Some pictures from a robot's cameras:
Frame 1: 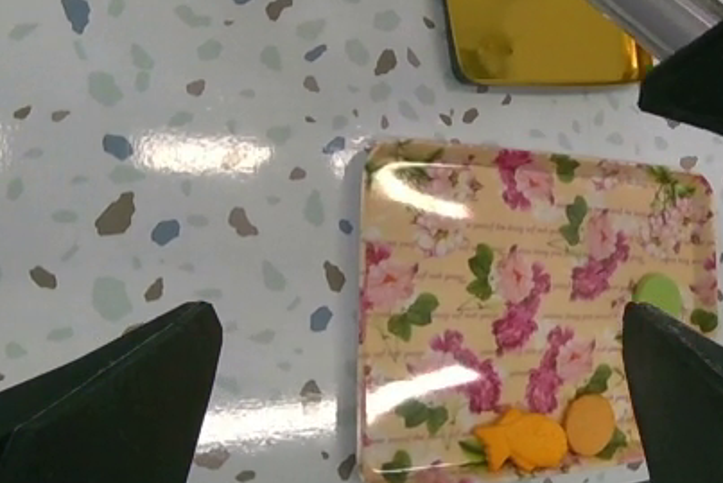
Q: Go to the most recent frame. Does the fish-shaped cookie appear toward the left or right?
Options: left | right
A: right
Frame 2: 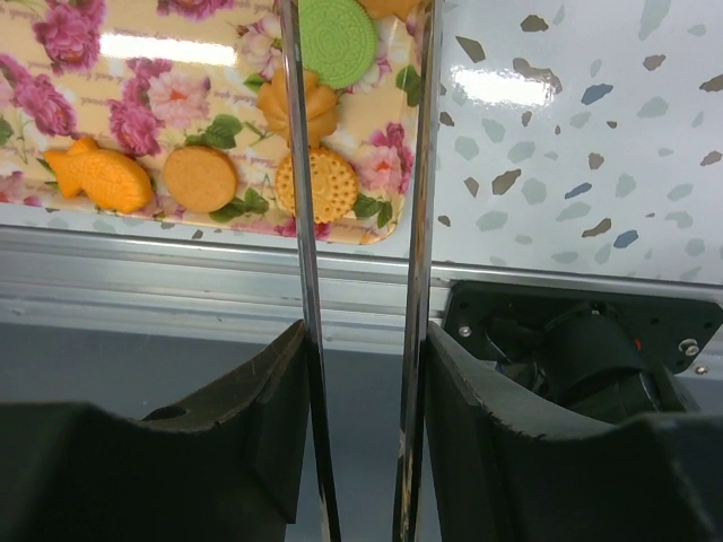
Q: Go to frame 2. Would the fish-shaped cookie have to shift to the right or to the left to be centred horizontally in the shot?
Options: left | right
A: right
